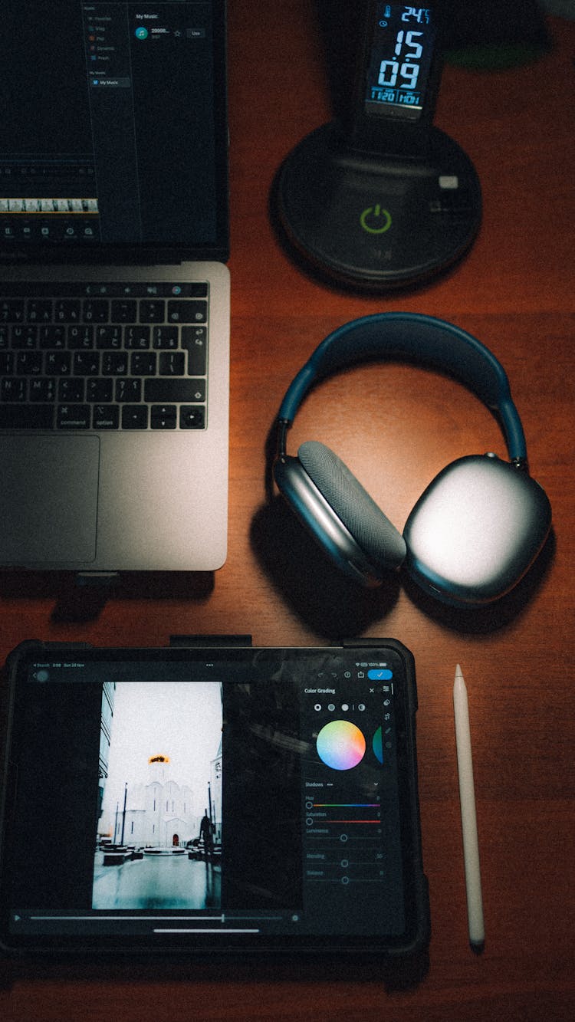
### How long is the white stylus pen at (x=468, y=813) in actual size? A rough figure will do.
17 cm

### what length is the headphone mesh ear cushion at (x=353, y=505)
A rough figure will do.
9 cm

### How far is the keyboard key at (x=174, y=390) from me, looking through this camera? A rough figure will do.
68 cm

